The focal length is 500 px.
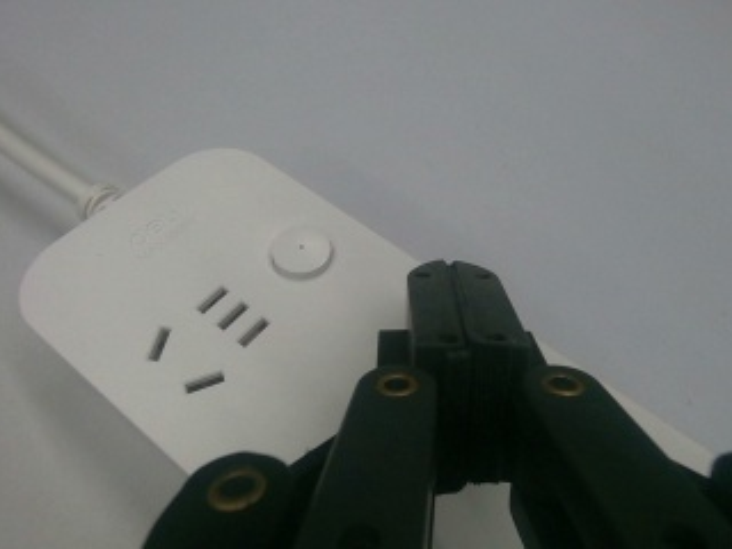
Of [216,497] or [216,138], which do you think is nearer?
[216,497]

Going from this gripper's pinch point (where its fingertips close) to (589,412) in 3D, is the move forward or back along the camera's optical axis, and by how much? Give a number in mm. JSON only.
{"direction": "back", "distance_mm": 48}

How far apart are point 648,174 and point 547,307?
3.15 inches

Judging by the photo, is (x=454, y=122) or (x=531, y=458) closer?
(x=531, y=458)

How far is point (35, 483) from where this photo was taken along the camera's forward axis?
118 mm

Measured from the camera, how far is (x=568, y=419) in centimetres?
6.3

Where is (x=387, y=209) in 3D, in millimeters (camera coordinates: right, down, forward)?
(8, -22, 169)

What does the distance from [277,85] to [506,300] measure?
151 mm

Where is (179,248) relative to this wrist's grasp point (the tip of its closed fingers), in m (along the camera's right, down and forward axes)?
(-0.058, -0.015, 0.006)

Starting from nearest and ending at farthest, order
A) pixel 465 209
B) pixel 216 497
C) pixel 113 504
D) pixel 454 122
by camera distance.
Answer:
pixel 216 497
pixel 113 504
pixel 465 209
pixel 454 122

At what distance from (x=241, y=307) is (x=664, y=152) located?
17.9cm

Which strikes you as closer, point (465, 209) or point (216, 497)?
point (216, 497)

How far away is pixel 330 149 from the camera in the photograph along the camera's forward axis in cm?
18.3

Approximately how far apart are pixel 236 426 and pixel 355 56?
0.563 feet

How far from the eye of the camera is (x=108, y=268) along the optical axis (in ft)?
0.374

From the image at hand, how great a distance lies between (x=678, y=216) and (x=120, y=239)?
0.181 metres

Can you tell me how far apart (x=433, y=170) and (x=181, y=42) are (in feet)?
0.401

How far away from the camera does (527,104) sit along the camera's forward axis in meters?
0.204

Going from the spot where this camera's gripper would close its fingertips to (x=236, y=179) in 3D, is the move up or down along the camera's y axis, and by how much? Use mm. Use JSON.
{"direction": "up", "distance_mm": 33}

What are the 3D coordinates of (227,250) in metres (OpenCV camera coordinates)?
(-0.032, -0.006, 0.118)

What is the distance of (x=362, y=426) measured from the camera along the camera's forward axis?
0.209 ft

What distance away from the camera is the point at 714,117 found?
208mm

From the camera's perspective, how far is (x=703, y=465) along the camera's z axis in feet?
0.257

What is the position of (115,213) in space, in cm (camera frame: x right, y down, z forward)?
(-6.0, -1.5, 12.2)

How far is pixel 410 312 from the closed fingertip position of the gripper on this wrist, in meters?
0.026

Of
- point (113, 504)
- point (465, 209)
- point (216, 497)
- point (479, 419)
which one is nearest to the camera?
point (216, 497)

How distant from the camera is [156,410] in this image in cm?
9.7
